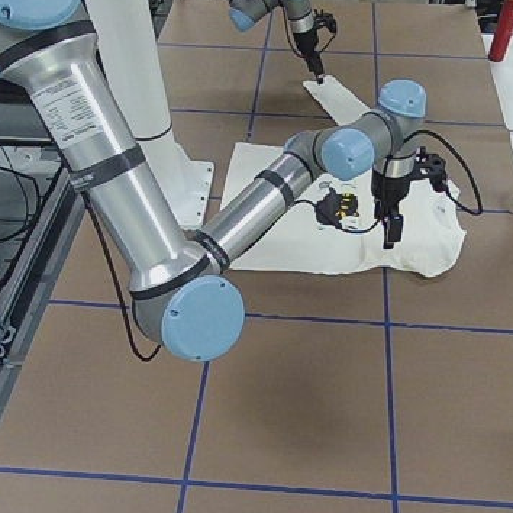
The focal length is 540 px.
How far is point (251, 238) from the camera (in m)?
0.899
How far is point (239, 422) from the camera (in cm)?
109.0
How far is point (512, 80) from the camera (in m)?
2.001
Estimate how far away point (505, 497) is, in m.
1.004
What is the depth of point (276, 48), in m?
1.945
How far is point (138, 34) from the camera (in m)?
1.086
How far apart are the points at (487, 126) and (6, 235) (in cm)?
202.5
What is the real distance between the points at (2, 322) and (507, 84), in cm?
215.0
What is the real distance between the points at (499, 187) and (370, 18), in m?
1.035
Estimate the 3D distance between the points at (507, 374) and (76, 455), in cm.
91.0
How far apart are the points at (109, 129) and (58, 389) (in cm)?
68.6
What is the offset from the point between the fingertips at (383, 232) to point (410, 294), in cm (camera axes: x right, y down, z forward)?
9.4, 12.0, 15.7
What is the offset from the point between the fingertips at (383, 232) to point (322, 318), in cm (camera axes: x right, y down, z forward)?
-12.1, 17.7, 11.5
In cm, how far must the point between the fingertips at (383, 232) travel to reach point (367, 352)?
26.5
